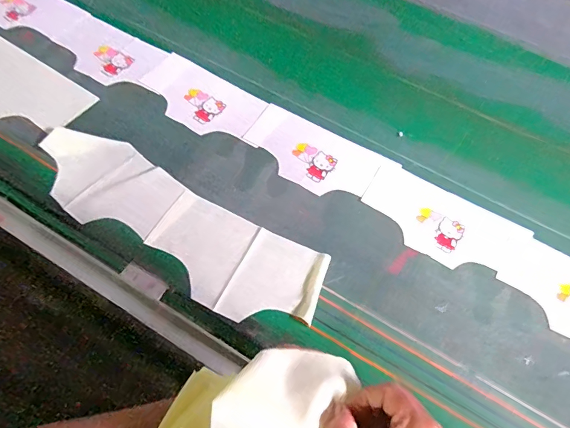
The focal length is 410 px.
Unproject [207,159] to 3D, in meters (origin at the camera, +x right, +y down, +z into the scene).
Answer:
(-0.143, -0.102, 0.778)

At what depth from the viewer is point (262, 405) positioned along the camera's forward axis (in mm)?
331

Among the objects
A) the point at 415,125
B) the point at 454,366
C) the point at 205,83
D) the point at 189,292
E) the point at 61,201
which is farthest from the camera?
the point at 415,125

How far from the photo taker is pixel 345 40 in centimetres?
97.8

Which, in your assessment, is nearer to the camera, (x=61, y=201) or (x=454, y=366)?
(x=454, y=366)

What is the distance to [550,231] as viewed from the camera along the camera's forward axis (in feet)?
2.555

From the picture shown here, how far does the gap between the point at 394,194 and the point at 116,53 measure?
64.0cm

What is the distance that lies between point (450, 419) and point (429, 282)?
0.226m

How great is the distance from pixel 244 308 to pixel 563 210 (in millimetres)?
653

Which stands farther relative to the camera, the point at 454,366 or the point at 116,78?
the point at 116,78

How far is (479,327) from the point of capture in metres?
0.601

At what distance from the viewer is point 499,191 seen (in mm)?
845

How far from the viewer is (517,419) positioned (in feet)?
1.781

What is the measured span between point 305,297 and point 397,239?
0.604 ft

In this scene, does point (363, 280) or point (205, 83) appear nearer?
point (363, 280)

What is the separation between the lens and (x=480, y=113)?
874 millimetres

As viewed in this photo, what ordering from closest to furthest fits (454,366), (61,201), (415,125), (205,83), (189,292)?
(454,366) < (189,292) < (61,201) < (205,83) < (415,125)

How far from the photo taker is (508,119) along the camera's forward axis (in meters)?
0.864

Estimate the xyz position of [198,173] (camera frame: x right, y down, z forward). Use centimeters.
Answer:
(-15.8, -7.5, 76.9)

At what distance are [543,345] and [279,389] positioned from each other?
0.457m

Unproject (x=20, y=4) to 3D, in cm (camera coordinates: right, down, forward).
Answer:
(-57.3, -45.5, 94.2)

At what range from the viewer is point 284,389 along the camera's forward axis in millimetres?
344

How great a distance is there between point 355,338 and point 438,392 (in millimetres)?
140
